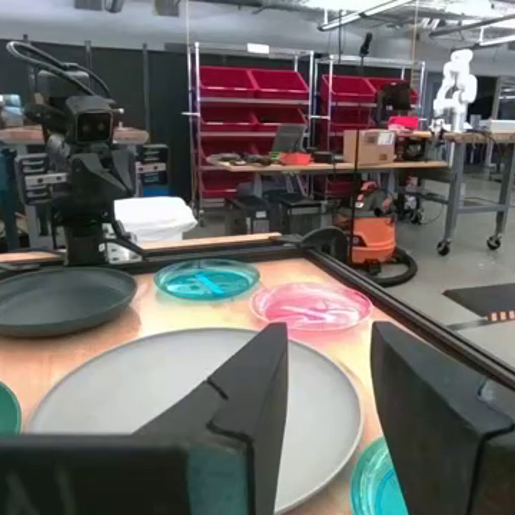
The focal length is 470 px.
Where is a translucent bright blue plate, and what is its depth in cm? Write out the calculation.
Location: (205, 279)
Edges: (155, 279), (258, 279)
Apparent size = 258 - 155 = 103 px
Real size ~ 15.1 cm
Distance from the camera = focal length * real size / apparent size = 470 * 15.1 / 103 = 68.9 cm
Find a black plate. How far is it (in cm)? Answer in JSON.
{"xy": [49, 302], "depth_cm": 59.1}
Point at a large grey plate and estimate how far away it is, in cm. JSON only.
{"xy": [135, 379], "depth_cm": 42.0}
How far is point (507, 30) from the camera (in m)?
5.475
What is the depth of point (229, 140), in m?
4.056
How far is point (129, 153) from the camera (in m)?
0.564
